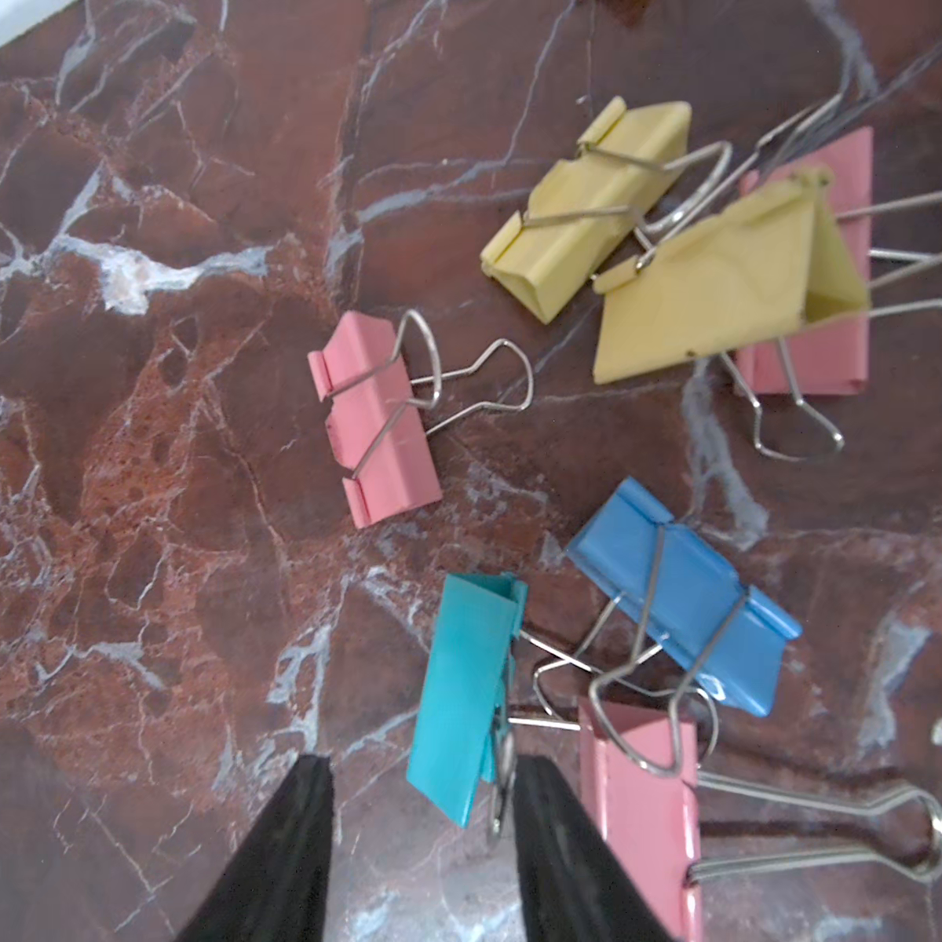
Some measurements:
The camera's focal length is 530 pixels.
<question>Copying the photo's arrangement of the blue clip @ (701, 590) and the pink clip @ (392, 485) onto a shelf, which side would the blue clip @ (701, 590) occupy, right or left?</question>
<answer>Right.</answer>
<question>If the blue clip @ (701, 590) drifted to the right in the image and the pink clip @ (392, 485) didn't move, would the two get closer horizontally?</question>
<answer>No.</answer>
